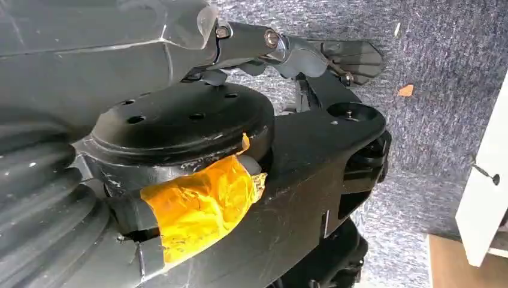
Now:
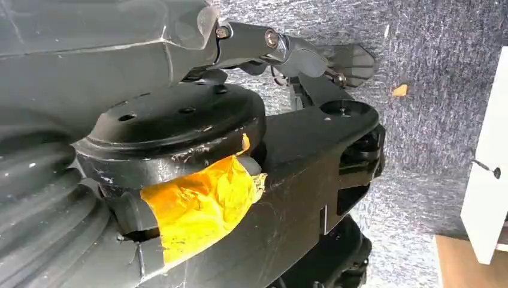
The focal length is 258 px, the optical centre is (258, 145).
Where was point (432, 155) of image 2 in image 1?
[432, 157]
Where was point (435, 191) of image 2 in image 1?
[433, 192]
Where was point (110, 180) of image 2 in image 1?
[118, 184]
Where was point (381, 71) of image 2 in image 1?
[388, 70]
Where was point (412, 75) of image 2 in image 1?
[419, 75]
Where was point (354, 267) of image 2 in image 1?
[349, 267]
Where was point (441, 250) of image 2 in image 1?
[433, 249]
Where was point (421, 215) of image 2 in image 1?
[416, 215]
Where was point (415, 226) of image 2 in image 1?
[410, 225]
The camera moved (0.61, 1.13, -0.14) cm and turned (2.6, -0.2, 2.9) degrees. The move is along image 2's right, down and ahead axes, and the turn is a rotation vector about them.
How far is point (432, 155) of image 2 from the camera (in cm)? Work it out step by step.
Match in image 1: (432, 157)
Lens distortion: small
Without the rotation = (432, 157) rotated by (-2.6, 0.2, -2.9) degrees = (434, 160)
Parallax in y = 160 - 155 = 5 px, too small to triangulate
Depth ≈ 63.3 cm
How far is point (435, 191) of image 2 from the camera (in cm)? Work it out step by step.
Match in image 1: (433, 192)
Lens distortion: small
Without the rotation = (433, 192) rotated by (-2.6, 0.2, -2.9) degrees = (438, 195)
Parallax in y = 195 - 191 = 4 px, too small to triangulate
Depth ≈ 67.6 cm
